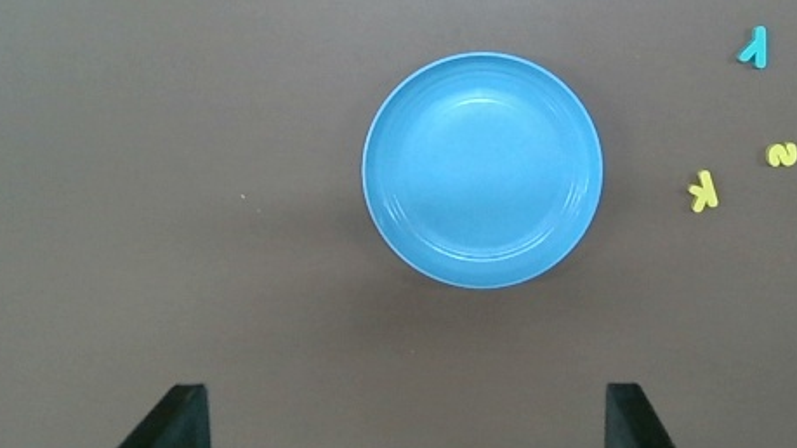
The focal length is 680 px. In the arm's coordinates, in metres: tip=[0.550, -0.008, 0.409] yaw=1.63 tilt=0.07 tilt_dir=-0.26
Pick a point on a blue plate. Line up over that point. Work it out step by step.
Blue plate: at (481, 169)
Spot straight below the gripper: (450, 141)
Error right in the picture: about 0.026 m
Error up in the picture: about -0.025 m
Picture right, in the arm's axes = (cos(yaw), sin(yaw)) = (cos(1.63), sin(1.63)) = (-0.059, 0.998)
Picture up, in the arm's axes = (-sin(yaw), cos(yaw)) = (-0.998, -0.059)
Move = error right * picture right + error up * picture up = 0.026 * (-0.059, 0.998) + (-0.025) * (-0.998, -0.059) = (0.023, 0.027) m
New position = tip + move = (0.550, -0.008) + (0.023, 0.027) = (0.573, 0.019) m
Length of the move = sqrt(0.023^2 + 0.027^2) = 0.035 m
Lined up already (within 0.02 m)? 0.035 >= 0.02, so no
